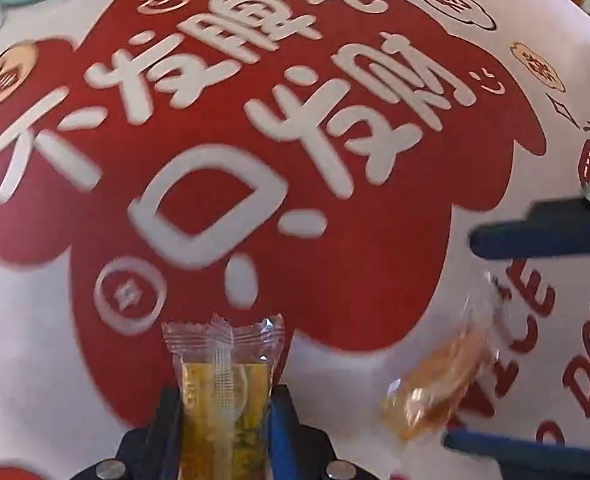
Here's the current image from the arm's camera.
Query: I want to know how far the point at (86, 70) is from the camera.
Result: 18.5 cm
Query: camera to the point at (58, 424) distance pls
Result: 10.6 cm
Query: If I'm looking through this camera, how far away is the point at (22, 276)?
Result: 12.9 cm
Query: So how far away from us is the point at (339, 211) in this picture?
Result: 15.8 cm
